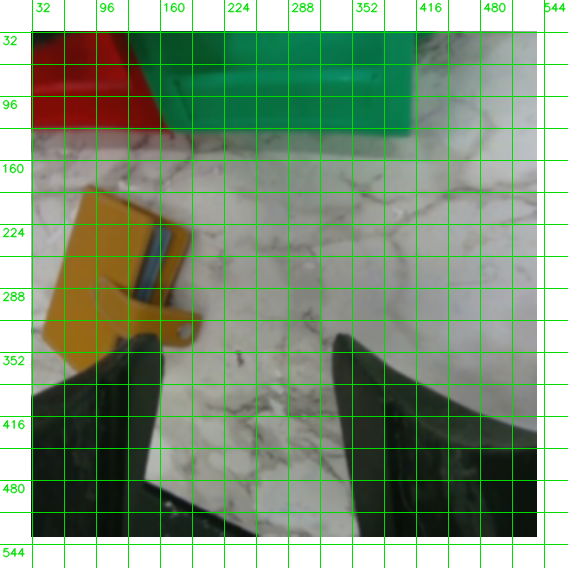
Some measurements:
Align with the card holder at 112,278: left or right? left
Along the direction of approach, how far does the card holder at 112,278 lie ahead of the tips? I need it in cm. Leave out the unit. 9
